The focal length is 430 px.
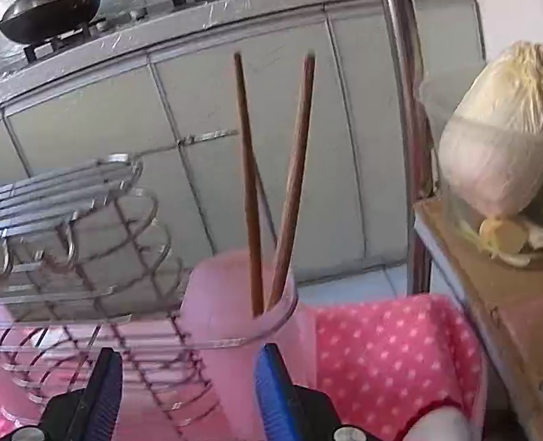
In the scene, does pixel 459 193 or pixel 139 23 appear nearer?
pixel 459 193

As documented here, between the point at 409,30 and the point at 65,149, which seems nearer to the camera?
the point at 409,30

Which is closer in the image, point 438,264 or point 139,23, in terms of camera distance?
point 438,264

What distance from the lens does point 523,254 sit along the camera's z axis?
37.4 centimetres

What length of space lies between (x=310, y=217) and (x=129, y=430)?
0.841 meters

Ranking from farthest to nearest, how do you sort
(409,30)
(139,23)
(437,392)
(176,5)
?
1. (176,5)
2. (139,23)
3. (409,30)
4. (437,392)

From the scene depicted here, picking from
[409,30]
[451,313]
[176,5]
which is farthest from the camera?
[176,5]

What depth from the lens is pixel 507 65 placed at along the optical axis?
1.222 feet

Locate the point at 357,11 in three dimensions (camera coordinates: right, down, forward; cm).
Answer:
(20.4, -45.1, 84.1)

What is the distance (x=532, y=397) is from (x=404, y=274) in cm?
93.4

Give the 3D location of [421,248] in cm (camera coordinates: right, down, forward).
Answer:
(21.1, 3.5, 57.0)

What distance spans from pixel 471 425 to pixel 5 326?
35.9 centimetres

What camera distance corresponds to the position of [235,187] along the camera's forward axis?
1.031 m

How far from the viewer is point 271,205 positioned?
106.4 cm

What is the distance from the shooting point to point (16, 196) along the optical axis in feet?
0.667

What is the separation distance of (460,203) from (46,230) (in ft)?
1.311

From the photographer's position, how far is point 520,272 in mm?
369

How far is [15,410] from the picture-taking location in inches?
11.24

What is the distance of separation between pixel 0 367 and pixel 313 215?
2.931ft

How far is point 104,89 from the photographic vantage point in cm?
87.8

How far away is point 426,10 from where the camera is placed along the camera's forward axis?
2.767ft

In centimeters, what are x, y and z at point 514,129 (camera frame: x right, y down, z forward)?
(22.7, -8.4, 34.0)

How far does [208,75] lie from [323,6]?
0.295 meters
